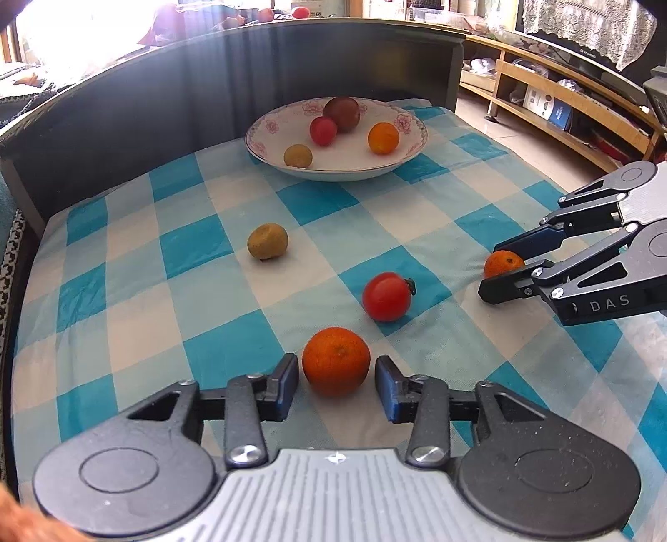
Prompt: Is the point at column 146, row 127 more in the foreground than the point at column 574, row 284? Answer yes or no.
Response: No.

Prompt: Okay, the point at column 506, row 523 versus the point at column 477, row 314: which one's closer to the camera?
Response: The closer one is the point at column 506, row 523.

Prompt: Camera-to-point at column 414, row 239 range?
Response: Maybe 220 millimeters.

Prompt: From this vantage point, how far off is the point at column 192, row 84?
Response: 235 millimeters or so.

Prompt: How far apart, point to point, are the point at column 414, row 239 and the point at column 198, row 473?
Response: About 205 millimeters, straight-line.

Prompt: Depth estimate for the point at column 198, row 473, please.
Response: Close to 49 millimeters.

